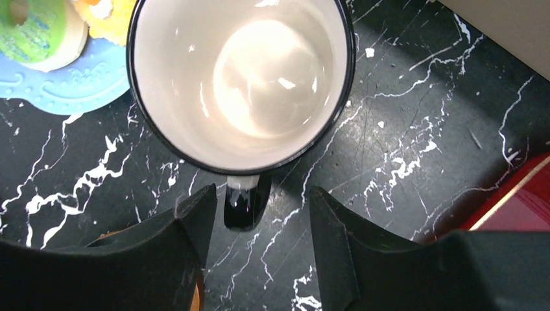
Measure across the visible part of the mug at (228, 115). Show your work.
Real size ~ 7.7 cm
Endpoints: (144, 115), (338, 115)
Size in the image = 338 - 144 = 194 px
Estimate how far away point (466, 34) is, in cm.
17.7
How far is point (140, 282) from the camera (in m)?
0.063
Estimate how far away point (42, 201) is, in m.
0.240
